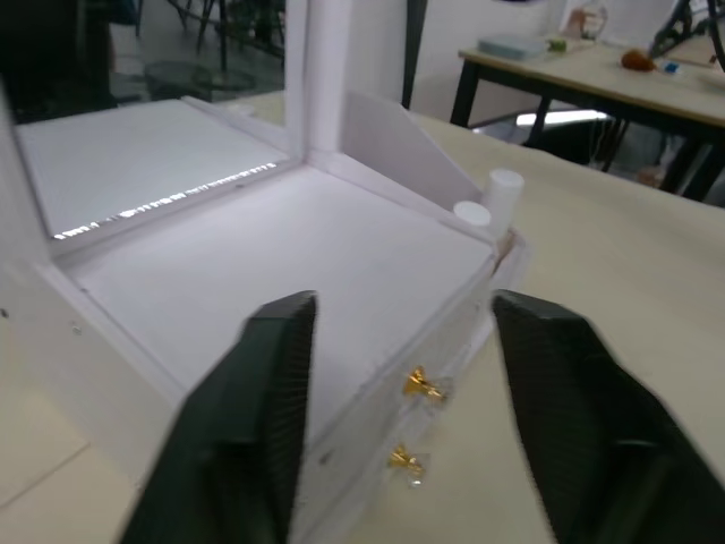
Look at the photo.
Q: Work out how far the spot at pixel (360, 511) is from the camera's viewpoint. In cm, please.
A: 21.6 cm
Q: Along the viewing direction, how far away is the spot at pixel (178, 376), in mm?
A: 133 mm
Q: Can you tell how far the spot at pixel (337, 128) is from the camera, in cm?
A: 24.8 cm
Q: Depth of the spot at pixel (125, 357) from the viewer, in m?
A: 0.136 m
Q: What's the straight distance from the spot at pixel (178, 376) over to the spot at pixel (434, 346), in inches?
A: 3.9 in
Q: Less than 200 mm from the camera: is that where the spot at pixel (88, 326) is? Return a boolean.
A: True
